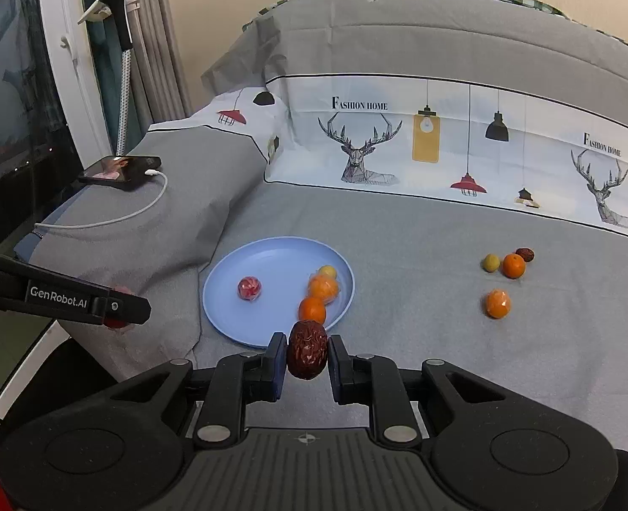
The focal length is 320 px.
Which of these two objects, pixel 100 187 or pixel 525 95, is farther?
pixel 525 95

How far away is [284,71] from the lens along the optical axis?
675 millimetres

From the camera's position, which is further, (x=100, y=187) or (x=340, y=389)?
(x=100, y=187)

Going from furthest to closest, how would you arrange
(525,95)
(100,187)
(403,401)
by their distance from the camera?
1. (525,95)
2. (100,187)
3. (403,401)

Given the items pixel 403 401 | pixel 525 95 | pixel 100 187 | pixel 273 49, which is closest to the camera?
pixel 403 401

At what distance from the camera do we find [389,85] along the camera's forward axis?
63.2cm

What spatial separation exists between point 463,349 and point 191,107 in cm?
118.5

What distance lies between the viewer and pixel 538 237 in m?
0.473

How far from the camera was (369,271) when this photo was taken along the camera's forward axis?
0.453 metres

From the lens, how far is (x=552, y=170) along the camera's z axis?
1.840ft

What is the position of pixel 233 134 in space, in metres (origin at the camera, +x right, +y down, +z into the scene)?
(-0.154, -0.233, 0.567)

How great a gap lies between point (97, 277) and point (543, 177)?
2.784 ft

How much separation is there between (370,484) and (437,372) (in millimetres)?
49

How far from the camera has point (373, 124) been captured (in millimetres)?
682

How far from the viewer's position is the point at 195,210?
43.2 centimetres

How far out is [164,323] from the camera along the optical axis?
355 mm

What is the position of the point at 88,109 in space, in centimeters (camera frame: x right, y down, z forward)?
(-80.5, -53.6, 83.6)

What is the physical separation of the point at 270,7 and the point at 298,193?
1.751 feet

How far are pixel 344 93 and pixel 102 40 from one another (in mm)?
800

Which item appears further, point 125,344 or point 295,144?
point 295,144

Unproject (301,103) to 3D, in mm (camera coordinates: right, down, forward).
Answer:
(-29, -367, 703)

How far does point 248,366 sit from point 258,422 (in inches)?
9.52

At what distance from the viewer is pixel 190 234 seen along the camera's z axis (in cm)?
42.5
